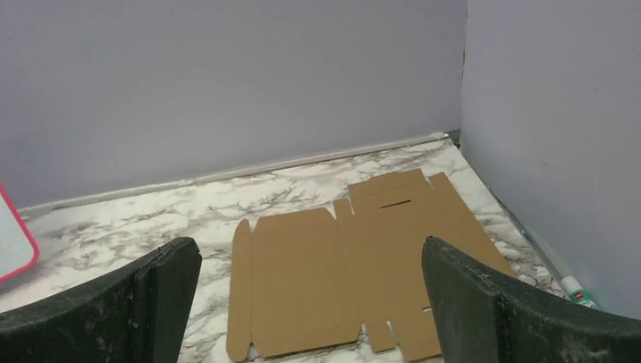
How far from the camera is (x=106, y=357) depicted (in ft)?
0.281

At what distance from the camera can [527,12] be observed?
487mm

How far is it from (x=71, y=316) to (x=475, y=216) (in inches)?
22.10

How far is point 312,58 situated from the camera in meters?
0.680

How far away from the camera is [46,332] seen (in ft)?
0.221

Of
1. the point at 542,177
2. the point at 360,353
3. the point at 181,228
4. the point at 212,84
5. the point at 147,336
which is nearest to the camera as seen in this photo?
the point at 147,336

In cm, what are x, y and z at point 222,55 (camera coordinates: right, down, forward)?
(-16.6, -21.1, 66.2)

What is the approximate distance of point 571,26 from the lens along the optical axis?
0.413m

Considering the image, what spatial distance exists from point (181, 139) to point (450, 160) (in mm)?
500

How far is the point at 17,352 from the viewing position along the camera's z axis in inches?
2.40

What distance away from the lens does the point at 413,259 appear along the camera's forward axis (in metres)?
0.512

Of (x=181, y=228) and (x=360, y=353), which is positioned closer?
(x=360, y=353)

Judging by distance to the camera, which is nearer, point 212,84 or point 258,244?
point 258,244

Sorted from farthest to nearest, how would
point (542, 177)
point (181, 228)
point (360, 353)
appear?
point (181, 228), point (542, 177), point (360, 353)

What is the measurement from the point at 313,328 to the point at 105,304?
38.9cm

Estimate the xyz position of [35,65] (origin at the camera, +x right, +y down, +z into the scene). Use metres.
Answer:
(-0.468, -0.190, 0.640)

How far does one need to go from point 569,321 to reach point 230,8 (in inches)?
25.81

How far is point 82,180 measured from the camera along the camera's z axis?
30.32 inches

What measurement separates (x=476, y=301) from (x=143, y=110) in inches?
28.47

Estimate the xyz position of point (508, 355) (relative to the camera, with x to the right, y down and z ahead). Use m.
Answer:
(0.039, 0.036, 0.079)

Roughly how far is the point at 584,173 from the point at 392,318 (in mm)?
272

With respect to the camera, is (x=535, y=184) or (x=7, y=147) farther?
(x=7, y=147)

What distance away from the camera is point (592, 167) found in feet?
1.370
